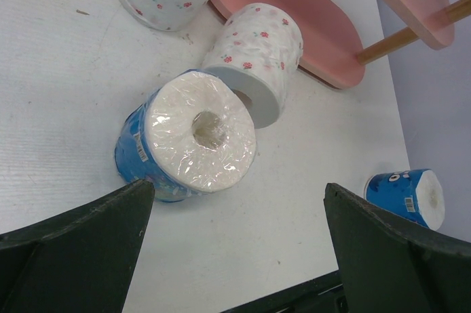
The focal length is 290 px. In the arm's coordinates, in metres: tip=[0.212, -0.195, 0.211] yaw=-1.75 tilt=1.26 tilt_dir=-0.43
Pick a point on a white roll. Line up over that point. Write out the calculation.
White roll: pixel (163, 7)
Spot straight below the gripper: (121, 213)
Offset right in the picture: about 0.002 m
Offset up in the picture: about 0.225 m
Picture right, in the arm's axes = (cos(yaw), sin(yaw)) = (cos(-1.75), sin(-1.75)) = (-0.178, -0.984)
Picture up, in the arm's axes = (-sin(yaw), cos(yaw)) = (0.984, -0.178)
Move = offset right * picture right + offset up * picture up = 0.002 * (-0.178, -0.984) + 0.225 * (0.984, -0.178) = (0.221, -0.042) m
Target = tip + move = (0.212, -0.195) + (0.221, -0.042) = (0.433, -0.237) m
Distance to move = sqrt(0.221^2 + (-0.042)^2) = 0.225 m
Lined up to begin with (within 0.02 m)? 0.225 >= 0.02, so no
